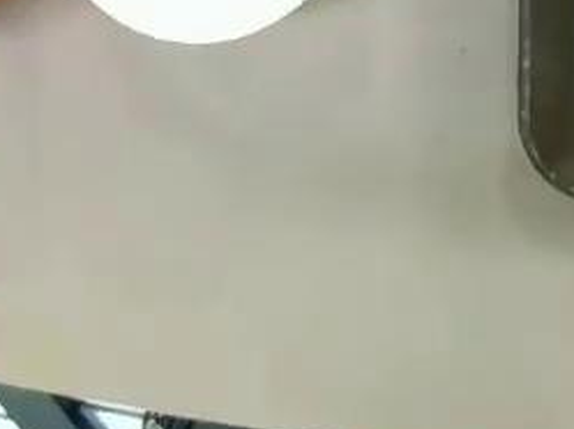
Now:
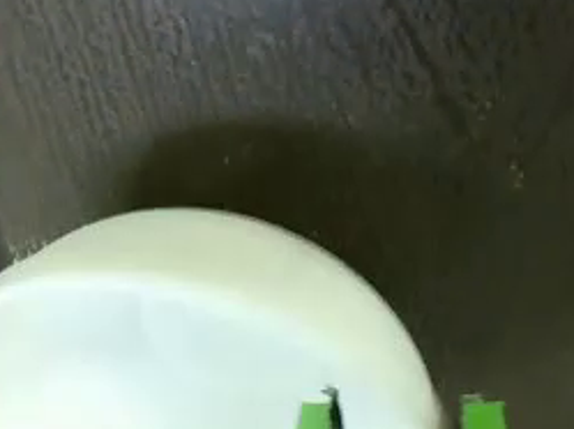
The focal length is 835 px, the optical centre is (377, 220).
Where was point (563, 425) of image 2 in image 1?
out of view
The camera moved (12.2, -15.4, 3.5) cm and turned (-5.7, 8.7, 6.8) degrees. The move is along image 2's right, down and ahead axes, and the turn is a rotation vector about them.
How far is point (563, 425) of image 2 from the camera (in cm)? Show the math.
Same point in image 1: out of view, so can't triangulate
Depth by eye ≈ 22.5 cm
